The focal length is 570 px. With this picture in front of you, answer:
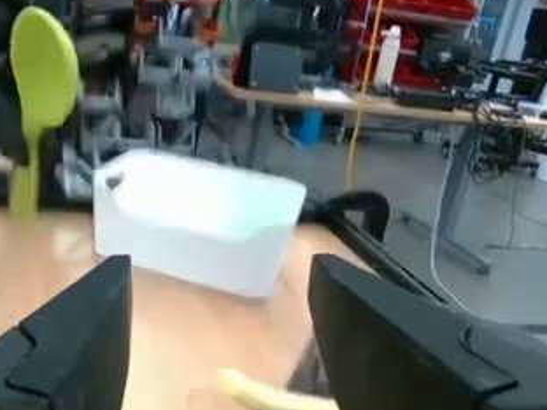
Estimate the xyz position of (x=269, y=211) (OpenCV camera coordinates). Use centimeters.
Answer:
(-0.8, 0.6, 60.9)

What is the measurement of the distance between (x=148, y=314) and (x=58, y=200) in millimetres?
229

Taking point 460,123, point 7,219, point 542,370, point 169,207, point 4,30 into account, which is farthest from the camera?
point 460,123

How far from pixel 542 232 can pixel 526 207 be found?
0.52m

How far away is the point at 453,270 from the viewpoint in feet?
9.60

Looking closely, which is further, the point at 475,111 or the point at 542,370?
the point at 475,111

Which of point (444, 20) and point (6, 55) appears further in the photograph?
point (444, 20)

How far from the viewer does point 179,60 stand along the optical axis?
7.041 ft

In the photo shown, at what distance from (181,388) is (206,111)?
7.062 ft

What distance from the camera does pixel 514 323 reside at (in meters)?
2.54

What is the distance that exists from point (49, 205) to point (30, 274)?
155mm

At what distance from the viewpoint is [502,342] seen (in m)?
0.08

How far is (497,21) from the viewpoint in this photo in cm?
542.1

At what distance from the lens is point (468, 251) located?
10.199 ft

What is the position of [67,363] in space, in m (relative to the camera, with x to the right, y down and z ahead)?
(-0.023, 0.018, 0.062)

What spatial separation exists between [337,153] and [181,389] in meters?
4.23

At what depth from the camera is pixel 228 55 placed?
239.9 cm

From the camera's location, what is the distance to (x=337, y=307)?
9.6cm

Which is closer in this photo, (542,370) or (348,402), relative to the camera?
(542,370)

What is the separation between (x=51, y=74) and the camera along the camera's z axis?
23.4 cm

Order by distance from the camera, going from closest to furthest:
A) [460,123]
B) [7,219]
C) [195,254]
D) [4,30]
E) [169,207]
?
[4,30]
[195,254]
[7,219]
[169,207]
[460,123]

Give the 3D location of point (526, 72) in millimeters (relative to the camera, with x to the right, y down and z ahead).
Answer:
(1922, -1037, 4785)

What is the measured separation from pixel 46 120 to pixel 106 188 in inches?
10.43
